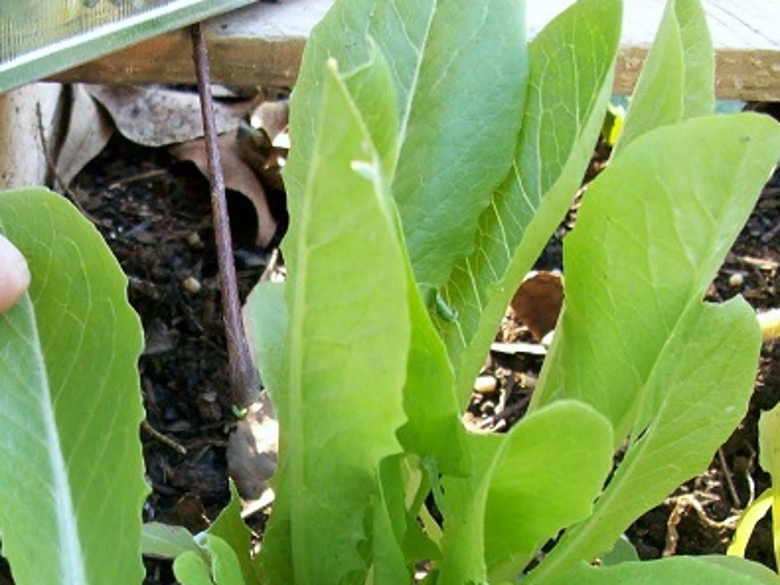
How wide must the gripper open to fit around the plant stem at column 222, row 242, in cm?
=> 0.4 cm
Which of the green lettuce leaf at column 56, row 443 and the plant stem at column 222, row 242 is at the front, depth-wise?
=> the green lettuce leaf
